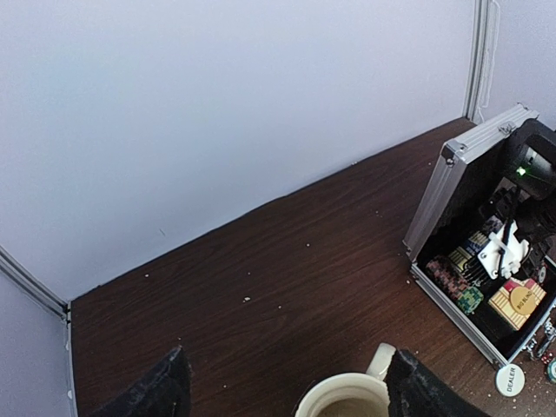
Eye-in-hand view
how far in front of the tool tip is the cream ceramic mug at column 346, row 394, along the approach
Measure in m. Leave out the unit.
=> 0.10
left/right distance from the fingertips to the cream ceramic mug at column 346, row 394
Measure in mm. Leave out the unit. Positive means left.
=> -62
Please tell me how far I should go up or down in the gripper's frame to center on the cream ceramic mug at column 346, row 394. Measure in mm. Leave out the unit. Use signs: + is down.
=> 196
